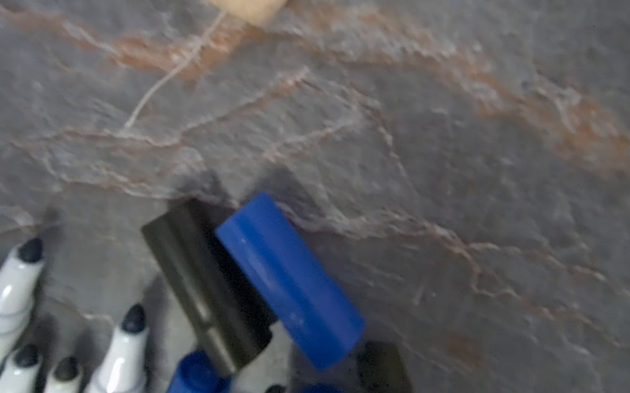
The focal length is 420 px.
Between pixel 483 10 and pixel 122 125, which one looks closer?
pixel 483 10

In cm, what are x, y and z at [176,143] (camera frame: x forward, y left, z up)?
(9.4, 3.0, 1.1)

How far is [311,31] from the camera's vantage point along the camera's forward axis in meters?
0.082

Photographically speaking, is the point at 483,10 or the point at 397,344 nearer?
the point at 483,10

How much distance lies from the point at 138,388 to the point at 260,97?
2.79 inches

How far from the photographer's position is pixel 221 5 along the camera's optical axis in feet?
0.231

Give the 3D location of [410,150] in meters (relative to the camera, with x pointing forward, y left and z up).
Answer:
(0.084, -0.020, 0.009)

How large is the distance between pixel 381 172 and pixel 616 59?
47 mm

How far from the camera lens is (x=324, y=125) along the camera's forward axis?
0.086 metres

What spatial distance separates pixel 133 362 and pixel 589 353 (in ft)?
0.326

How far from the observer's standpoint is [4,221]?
0.109 m

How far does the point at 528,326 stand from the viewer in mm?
88

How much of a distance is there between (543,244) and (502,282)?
1.1cm

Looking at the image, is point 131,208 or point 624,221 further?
point 131,208

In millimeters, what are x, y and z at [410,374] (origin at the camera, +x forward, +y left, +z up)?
(97, -22, -38)

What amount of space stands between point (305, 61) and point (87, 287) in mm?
76

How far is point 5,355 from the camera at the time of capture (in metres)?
0.108

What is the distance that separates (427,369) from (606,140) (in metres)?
0.058

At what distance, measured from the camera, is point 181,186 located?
0.315 feet

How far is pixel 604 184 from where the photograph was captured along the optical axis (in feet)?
0.255

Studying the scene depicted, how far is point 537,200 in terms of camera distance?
81 mm
